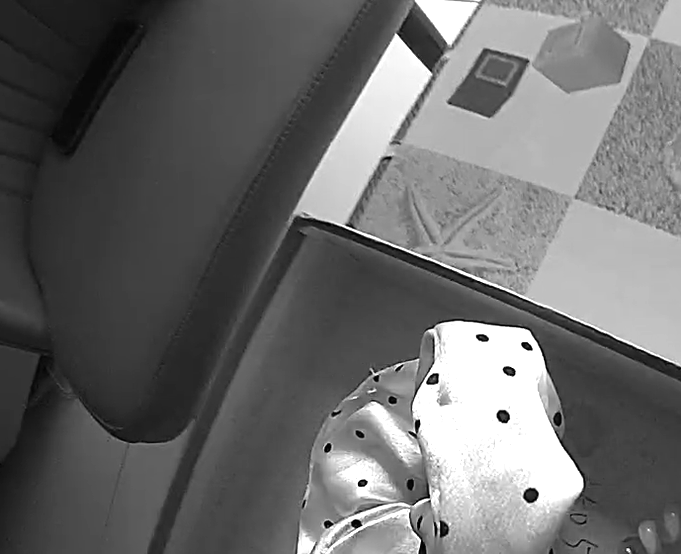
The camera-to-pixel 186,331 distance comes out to 45.3 cm.
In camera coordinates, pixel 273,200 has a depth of 46.2 cm.
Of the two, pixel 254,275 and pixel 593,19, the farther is pixel 254,275.
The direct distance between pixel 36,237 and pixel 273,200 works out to 35.9 cm.
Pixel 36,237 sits 65.0 cm from the camera.
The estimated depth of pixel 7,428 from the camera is 122.8 cm.
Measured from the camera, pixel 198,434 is 17.8 cm away.
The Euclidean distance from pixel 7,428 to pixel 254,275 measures 109.0 cm.
